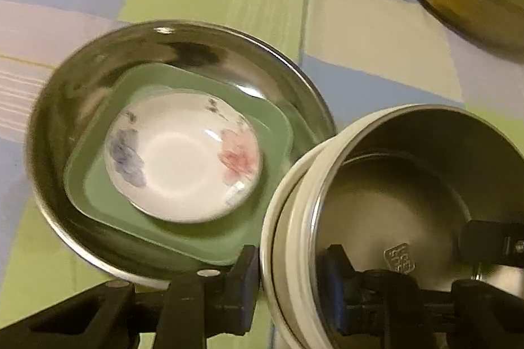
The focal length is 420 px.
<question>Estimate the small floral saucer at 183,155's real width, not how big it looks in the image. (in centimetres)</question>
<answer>10.7</answer>
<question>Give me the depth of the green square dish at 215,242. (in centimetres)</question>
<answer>26.0</answer>
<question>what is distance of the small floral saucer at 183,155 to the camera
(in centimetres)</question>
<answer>28.8</answer>
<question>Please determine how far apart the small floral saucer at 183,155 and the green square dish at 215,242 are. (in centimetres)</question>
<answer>6.7</answer>
